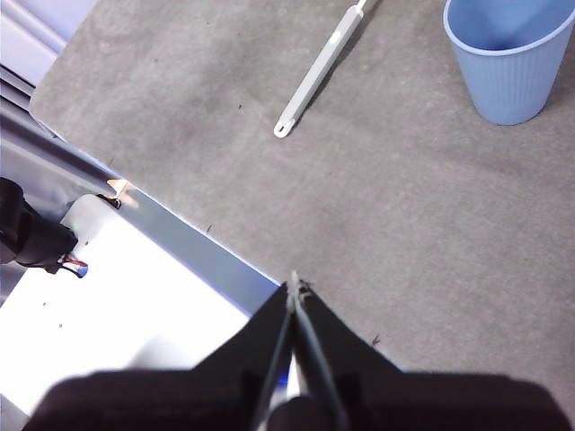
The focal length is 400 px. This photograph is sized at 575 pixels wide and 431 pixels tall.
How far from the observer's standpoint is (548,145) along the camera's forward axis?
32.5 centimetres

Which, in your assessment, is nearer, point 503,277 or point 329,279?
point 503,277

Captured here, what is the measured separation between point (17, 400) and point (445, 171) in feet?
1.819

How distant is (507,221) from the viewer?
32.0 centimetres

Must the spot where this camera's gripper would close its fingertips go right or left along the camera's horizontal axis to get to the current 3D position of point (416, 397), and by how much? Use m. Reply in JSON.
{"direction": "right", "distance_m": 0.016}

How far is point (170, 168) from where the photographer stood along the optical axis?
513mm

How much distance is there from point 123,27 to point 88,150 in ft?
0.769

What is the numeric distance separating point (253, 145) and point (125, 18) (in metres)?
0.415

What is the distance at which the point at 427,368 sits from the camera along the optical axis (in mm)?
310

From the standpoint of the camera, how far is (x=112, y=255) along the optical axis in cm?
51.0

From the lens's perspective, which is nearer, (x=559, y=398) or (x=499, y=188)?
(x=559, y=398)

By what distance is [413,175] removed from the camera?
36.7cm

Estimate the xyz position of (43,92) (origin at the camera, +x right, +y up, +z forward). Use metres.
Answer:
(-0.448, 0.217, 0.725)

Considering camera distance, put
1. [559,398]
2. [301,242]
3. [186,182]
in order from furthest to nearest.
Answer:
1. [186,182]
2. [301,242]
3. [559,398]

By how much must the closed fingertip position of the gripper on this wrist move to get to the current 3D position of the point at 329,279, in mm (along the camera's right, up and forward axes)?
(32, -34, 235)

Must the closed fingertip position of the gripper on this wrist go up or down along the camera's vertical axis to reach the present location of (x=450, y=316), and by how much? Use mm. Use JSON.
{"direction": "down", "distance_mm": 53}

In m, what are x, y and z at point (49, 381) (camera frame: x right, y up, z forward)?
(-0.288, -0.197, 0.478)

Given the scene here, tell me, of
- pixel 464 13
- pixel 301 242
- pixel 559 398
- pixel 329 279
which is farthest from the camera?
pixel 301 242

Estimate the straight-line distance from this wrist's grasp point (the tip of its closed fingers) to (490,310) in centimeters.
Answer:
22.9

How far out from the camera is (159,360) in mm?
428

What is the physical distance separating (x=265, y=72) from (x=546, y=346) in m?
0.402

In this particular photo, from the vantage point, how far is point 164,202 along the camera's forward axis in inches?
19.49

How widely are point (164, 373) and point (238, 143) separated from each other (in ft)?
1.428

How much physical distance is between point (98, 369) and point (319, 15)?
486 millimetres

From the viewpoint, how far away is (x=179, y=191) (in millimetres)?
492

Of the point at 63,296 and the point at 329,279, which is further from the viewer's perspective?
the point at 63,296

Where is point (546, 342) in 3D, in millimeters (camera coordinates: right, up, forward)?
(175, -89, 282)
